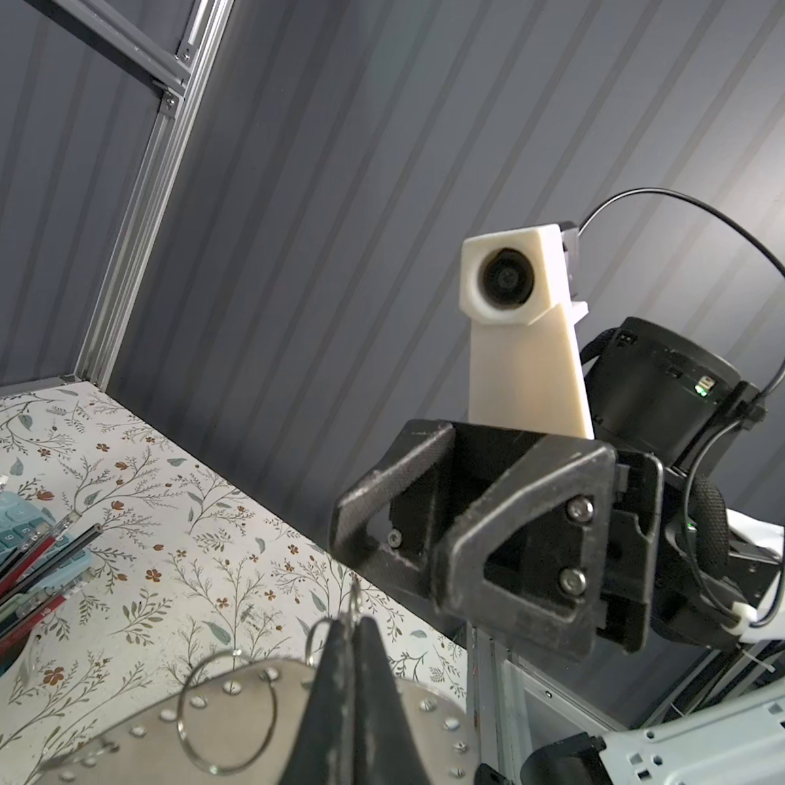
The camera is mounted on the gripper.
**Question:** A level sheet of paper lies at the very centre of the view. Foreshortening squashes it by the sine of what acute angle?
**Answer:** ~14°

